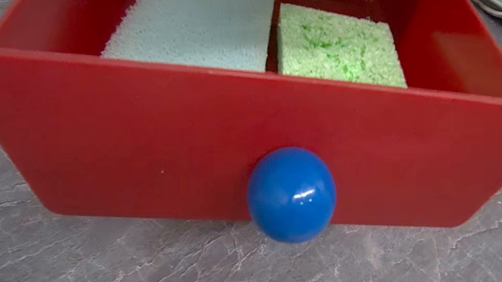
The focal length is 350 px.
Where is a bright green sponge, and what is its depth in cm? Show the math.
Pixel: (342, 48)
Endpoints: (278, 38), (395, 51)
Span in pixels = sqrt((395 - 278)^2 + (51 - 38)^2) = 118 px
True span: about 6.8 cm
Distance from the camera = focal length * true span / span in pixels = 350 * 6.8 / 118 = 20.2 cm
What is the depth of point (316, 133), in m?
0.12
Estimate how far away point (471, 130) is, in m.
0.12
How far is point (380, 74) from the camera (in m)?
0.19
